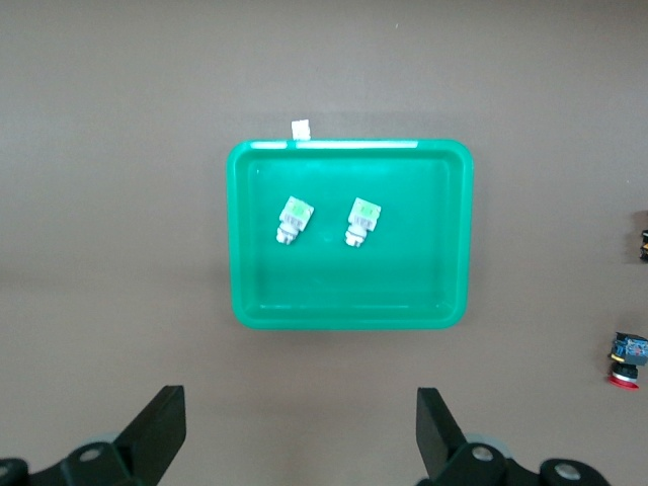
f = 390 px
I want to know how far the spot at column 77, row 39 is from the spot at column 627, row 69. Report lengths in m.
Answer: Roughly 0.75 meters in a straight line.
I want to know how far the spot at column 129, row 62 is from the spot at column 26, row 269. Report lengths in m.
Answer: Roughly 0.34 meters in a straight line.
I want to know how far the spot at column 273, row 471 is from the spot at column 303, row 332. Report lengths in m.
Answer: Roughly 0.25 meters in a straight line.
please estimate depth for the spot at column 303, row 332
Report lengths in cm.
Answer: Its depth is about 60 centimeters.
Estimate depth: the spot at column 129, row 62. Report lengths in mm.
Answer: Maybe 532 millimeters.
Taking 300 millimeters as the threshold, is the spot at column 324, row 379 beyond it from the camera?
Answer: yes
